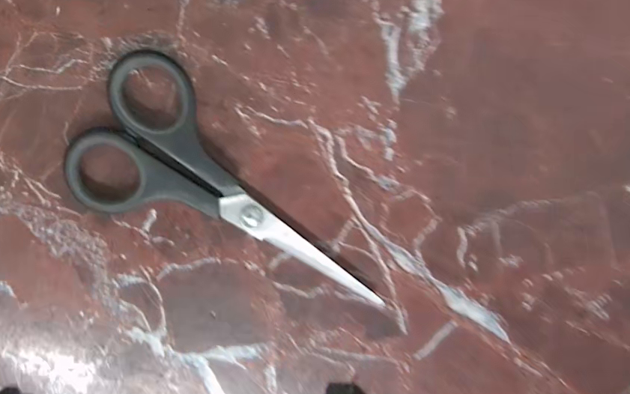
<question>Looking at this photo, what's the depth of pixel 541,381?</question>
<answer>about 25.4 centimeters</answer>
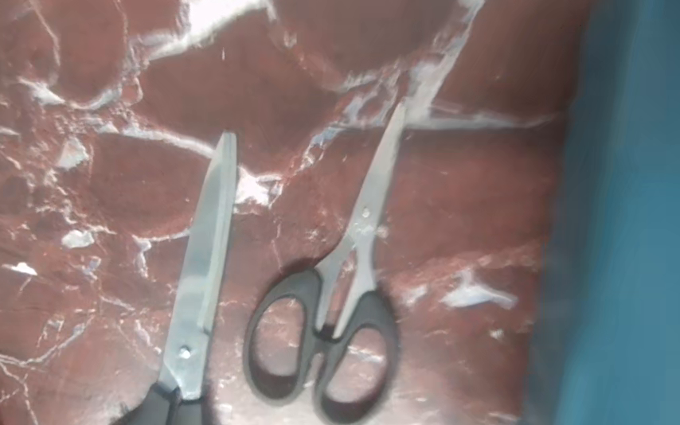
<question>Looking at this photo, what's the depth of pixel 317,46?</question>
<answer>about 20.1 centimeters</answer>
